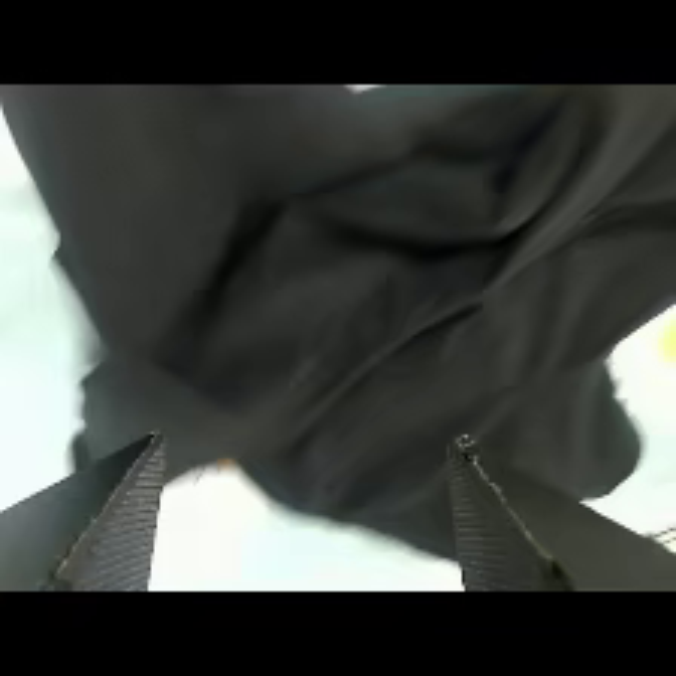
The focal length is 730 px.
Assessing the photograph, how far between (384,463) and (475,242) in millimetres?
124

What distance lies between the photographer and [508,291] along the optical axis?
366mm

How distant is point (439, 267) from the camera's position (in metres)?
0.336

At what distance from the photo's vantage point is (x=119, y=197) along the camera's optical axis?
0.842 ft

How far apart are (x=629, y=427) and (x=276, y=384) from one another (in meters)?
0.269

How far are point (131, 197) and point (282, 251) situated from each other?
65mm

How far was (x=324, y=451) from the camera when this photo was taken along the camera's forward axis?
0.356 metres

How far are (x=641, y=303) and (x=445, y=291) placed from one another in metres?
0.130

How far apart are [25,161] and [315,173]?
0.106 meters

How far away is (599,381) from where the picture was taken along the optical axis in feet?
1.409

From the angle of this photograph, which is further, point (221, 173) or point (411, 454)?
point (411, 454)

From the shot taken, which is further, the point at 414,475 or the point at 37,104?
the point at 414,475

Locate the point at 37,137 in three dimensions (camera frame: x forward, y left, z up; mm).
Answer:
(237, 91, 70)

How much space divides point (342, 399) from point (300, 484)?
49 mm

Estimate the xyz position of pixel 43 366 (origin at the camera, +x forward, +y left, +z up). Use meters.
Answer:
(0.279, 0.104, -0.007)

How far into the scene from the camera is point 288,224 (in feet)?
0.956

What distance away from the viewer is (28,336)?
0.272 meters

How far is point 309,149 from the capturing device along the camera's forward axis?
0.914 ft

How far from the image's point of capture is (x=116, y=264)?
0.266 metres

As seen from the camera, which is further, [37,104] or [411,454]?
[411,454]

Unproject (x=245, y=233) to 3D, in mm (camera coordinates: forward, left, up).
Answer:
(286, 27, 46)
